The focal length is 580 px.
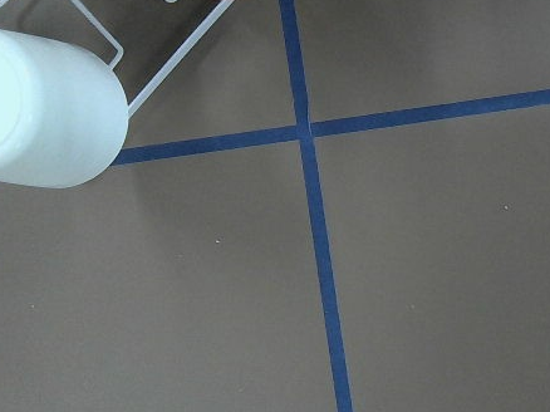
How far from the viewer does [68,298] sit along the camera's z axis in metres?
0.396

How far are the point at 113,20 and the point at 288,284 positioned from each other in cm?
20.6

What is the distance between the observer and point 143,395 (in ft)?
1.301

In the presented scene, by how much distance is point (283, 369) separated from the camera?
390mm

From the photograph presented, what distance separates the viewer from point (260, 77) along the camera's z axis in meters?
0.381

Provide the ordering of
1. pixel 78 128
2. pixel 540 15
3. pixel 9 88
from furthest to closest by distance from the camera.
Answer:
pixel 540 15 → pixel 78 128 → pixel 9 88

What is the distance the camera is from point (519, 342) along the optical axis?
1.246 ft

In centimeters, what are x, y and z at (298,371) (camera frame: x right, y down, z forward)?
(1.6, 10.8, 39.0)

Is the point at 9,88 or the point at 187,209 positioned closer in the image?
the point at 9,88

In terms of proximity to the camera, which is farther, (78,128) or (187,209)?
(187,209)

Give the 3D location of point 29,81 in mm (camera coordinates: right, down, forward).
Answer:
(-94, -48, 231)

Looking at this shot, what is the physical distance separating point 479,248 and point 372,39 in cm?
15.5

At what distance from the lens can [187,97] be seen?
0.385 metres

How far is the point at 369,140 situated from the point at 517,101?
0.102 m

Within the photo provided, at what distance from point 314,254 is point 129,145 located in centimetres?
14.0

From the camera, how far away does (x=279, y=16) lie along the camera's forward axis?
1.242ft

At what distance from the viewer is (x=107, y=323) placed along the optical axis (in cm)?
39.5

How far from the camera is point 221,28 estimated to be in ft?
1.250

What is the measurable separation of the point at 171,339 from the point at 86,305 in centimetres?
5.9

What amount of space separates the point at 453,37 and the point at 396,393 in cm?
23.9

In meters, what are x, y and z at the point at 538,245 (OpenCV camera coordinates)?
(0.174, 0.027, 0.376)

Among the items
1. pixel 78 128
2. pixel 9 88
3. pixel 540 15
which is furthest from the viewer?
pixel 540 15
